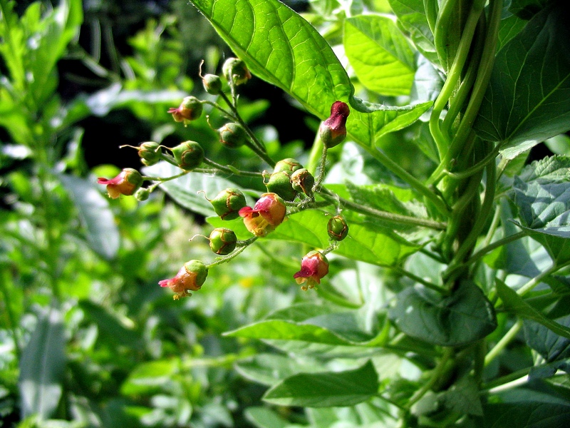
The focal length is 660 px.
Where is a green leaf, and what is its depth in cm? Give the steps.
Pixel: (325, 388)
Edges: (263, 396), (377, 382)
Size in the image = √((377 − 263)² + (396 − 382)²) = 115 px
Actual size ≈ 3.1 cm
Depth = focal length × actual size ÷ size in the image = 660 × 3.1 ÷ 115 = 17.8 cm
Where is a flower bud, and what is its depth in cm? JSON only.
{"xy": [187, 279], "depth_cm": 14.3}
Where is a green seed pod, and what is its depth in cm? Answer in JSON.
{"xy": [229, 203], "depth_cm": 13.7}
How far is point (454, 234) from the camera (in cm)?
15.5
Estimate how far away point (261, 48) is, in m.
0.137
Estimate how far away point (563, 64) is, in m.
0.130
